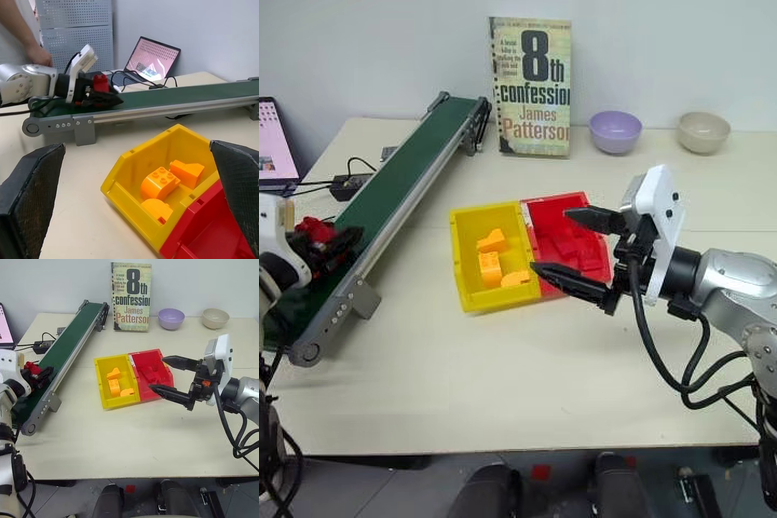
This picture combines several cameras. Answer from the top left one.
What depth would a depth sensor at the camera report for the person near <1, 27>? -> 74.3 cm.
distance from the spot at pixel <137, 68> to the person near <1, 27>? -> 77.4 cm.
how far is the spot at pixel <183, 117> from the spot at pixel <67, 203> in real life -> 36.0 cm.
